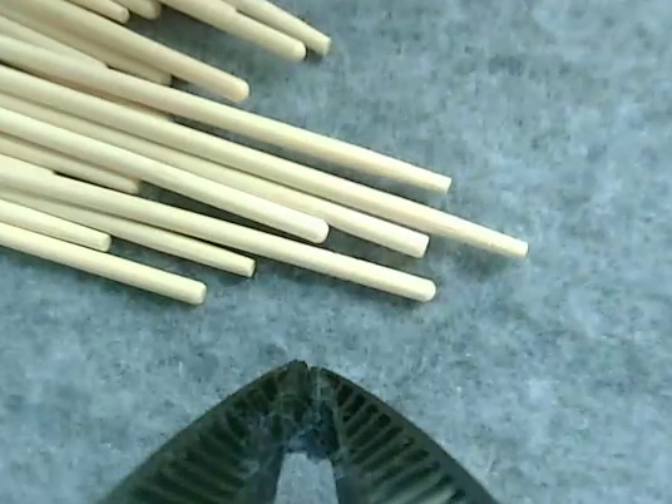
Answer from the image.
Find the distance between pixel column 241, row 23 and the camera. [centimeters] Around 14.9 cm.
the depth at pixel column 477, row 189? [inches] Around 5.7 in.
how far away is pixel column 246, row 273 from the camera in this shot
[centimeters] Around 13.9 cm.
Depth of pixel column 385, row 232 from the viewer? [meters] Around 0.136 m.
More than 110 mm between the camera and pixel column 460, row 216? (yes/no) Yes.
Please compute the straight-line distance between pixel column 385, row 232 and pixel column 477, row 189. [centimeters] Around 2.8 cm.
